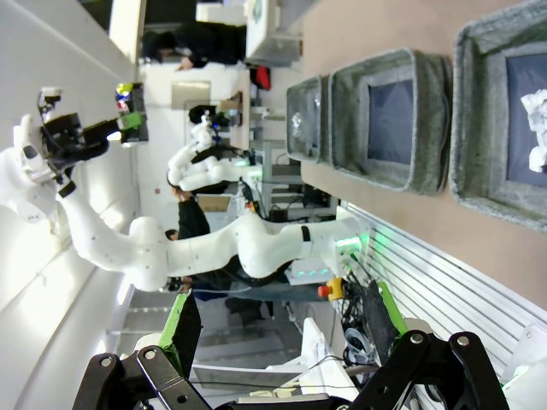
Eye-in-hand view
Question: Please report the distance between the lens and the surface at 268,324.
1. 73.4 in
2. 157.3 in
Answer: 2

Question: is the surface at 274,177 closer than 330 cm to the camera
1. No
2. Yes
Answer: 2

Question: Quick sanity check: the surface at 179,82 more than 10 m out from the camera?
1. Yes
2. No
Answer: 2

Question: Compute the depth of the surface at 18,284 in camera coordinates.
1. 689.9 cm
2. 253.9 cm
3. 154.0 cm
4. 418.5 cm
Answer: 3

